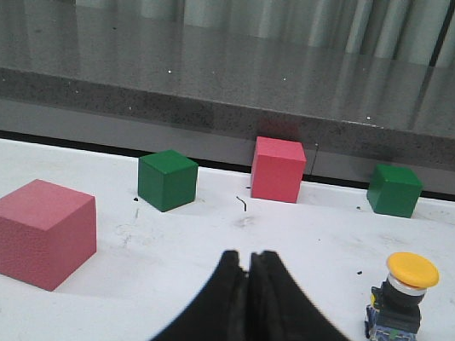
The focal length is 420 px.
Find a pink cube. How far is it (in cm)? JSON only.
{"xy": [41, 228], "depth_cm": 31.0}
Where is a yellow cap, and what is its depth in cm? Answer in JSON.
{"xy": [411, 268], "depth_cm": 31.1}
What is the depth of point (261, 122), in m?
0.551
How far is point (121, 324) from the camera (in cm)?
31.6
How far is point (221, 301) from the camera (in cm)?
9.0
